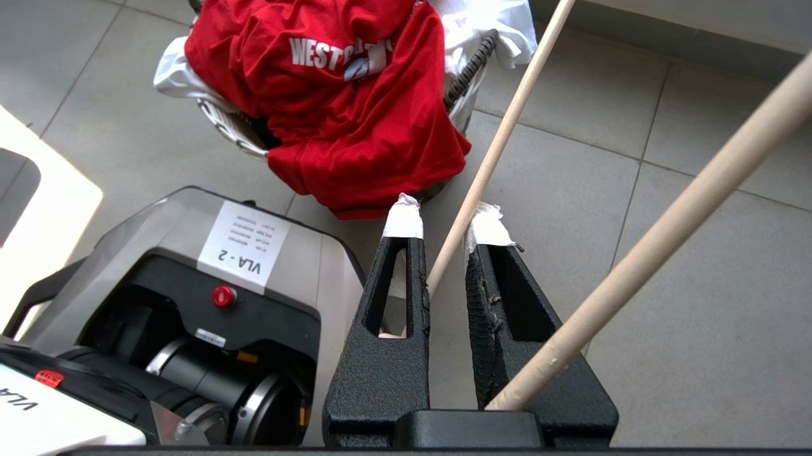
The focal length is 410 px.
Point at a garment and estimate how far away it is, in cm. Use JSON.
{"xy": [325, 65], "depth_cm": 42.4}
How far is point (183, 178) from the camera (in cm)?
84.0
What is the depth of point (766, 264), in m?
0.686
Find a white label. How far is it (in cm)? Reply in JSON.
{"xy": [246, 235], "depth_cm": 53.1}
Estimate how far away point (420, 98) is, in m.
0.418
